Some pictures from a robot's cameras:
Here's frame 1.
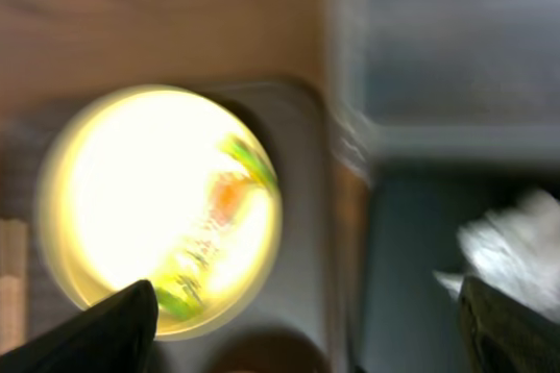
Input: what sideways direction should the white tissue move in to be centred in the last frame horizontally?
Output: left
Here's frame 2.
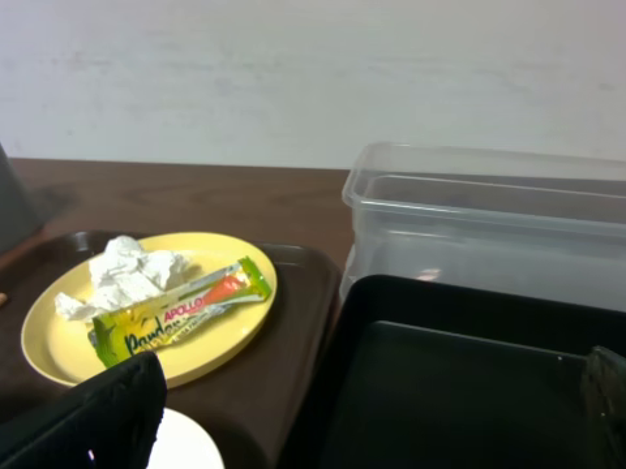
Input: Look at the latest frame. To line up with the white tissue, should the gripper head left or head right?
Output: left
